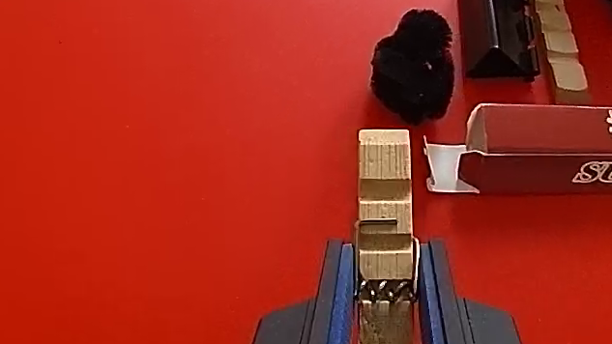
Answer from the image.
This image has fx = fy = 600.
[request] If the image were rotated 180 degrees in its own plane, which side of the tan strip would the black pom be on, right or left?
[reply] right
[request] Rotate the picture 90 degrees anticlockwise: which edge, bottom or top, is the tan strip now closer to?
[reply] top
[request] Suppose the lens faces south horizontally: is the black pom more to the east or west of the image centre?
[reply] west
